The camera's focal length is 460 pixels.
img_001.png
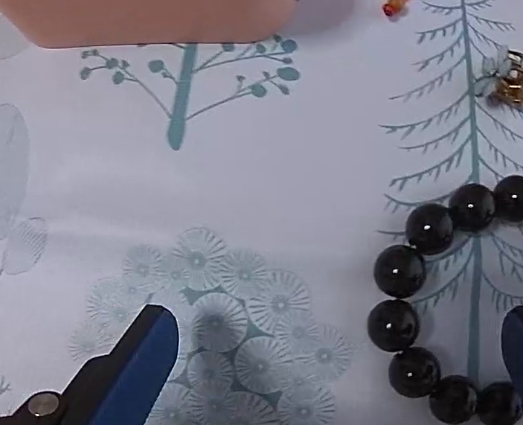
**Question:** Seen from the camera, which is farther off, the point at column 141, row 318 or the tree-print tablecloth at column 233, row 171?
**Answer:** The tree-print tablecloth at column 233, row 171.

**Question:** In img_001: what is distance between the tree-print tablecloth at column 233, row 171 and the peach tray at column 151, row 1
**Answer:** 6.2 cm.

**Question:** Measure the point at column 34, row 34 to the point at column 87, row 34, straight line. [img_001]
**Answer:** 2.5 cm.

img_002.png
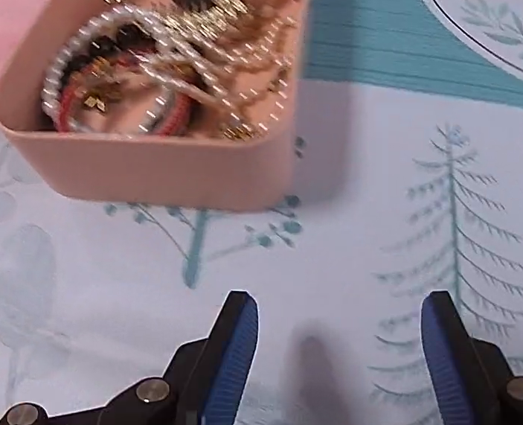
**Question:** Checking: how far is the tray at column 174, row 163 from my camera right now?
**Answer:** 15.5 cm.

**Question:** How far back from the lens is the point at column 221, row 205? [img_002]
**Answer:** 17.9 cm.

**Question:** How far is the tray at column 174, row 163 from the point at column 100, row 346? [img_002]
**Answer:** 7.5 cm.

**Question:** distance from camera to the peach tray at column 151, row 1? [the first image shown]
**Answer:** 13.2 cm.

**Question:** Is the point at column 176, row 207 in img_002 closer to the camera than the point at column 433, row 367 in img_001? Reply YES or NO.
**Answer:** NO.

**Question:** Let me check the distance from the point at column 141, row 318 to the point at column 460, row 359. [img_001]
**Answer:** 9.5 cm.

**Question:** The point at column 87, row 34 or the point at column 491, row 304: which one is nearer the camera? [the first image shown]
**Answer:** The point at column 491, row 304.

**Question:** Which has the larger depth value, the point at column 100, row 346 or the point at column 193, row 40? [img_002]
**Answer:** The point at column 193, row 40.

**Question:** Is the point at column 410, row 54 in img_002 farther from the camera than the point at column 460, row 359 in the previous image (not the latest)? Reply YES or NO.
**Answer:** YES.

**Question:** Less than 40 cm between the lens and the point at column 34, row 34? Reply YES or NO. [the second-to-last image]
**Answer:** YES.

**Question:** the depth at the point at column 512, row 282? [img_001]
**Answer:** 13.0 cm.

